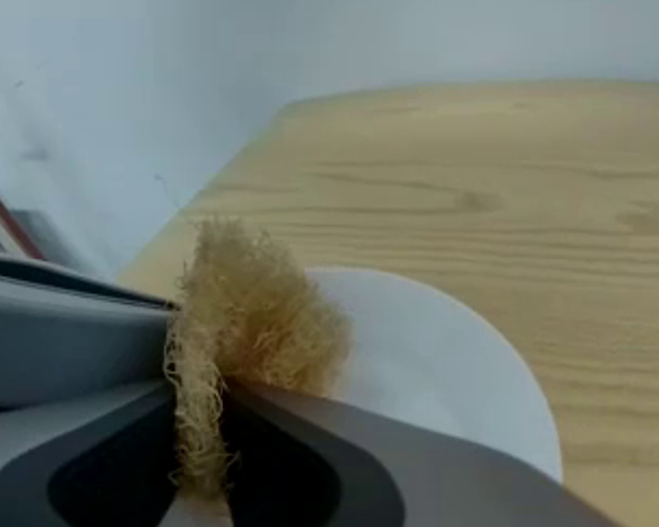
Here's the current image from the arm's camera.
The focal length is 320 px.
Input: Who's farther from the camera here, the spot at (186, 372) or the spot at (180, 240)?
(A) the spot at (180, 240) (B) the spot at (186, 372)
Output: (A) the spot at (180, 240)
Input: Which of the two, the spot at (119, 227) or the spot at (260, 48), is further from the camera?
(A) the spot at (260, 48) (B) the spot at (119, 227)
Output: (B) the spot at (119, 227)
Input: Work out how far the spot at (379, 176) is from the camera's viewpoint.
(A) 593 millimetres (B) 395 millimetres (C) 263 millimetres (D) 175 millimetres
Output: (C) 263 millimetres
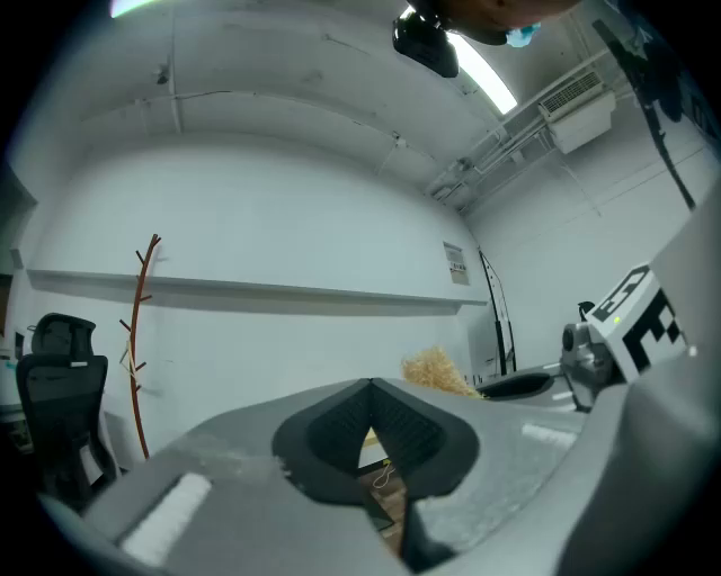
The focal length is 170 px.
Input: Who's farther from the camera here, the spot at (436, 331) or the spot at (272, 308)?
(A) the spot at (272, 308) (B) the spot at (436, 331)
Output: (B) the spot at (436, 331)
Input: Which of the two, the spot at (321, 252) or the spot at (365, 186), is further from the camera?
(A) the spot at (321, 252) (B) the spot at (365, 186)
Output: (B) the spot at (365, 186)
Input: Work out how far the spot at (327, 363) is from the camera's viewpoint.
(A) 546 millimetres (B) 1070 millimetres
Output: (B) 1070 millimetres
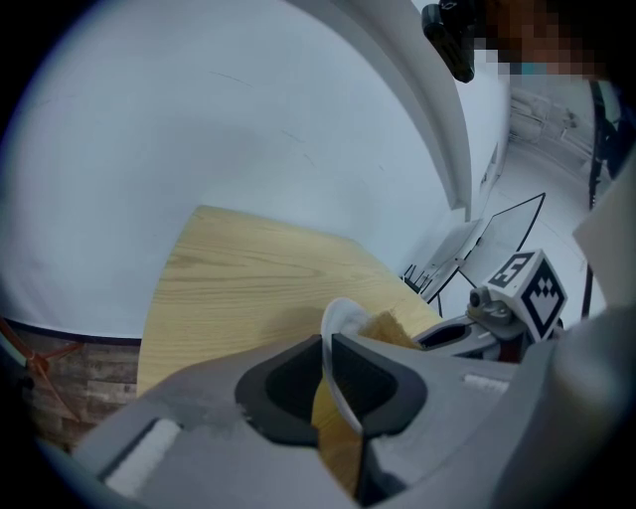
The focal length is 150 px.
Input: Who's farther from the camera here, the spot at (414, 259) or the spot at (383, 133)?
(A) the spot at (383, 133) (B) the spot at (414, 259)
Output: (B) the spot at (414, 259)
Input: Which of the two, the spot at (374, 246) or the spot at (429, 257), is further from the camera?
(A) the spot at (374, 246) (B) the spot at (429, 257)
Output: (B) the spot at (429, 257)
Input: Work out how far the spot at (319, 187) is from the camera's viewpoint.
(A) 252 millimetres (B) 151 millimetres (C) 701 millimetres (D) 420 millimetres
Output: (D) 420 millimetres
